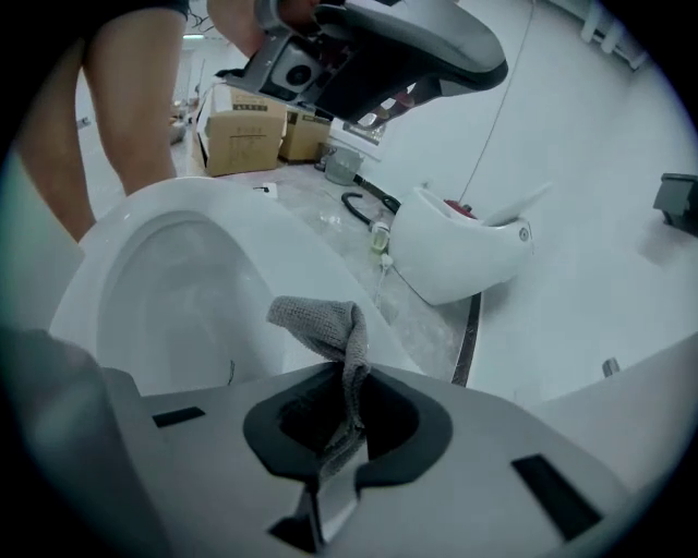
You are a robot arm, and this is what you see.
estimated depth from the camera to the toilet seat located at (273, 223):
17.6 centimeters
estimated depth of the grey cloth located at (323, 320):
10.3 centimeters
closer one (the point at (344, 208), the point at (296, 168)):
the point at (344, 208)
